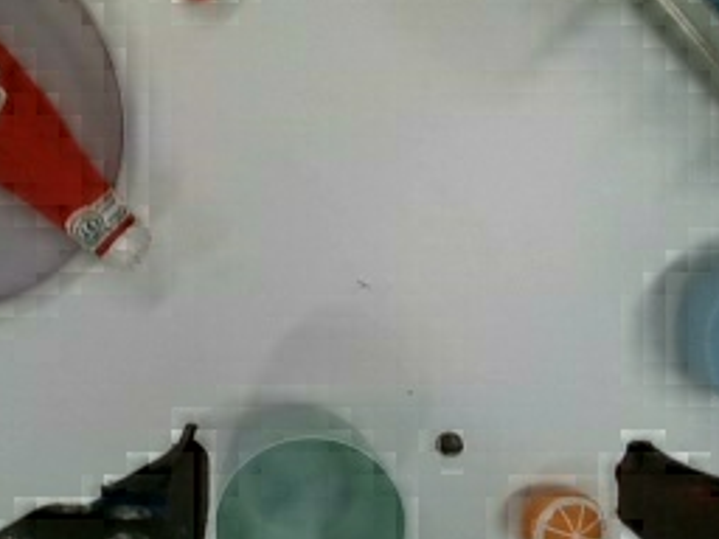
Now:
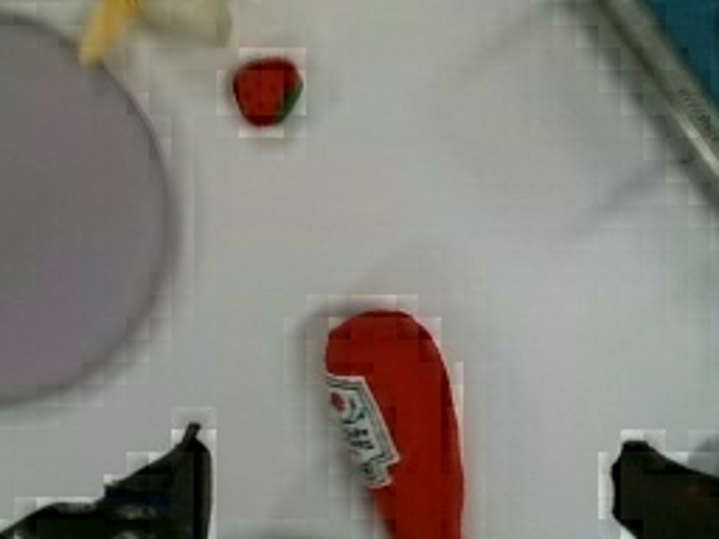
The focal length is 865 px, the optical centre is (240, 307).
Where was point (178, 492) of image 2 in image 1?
on the gripper
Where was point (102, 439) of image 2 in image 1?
out of view
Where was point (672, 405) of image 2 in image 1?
out of view
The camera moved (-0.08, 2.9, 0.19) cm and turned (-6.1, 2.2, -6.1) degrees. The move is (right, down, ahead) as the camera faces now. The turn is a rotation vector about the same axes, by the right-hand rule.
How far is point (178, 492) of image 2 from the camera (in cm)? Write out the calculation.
Match in image 1: it moves with the camera, so can't triangulate
Estimated depth ≈ 12.9 cm
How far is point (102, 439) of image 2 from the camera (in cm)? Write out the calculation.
Match in image 1: out of view, so can't triangulate
Estimated depth ≈ 55.1 cm
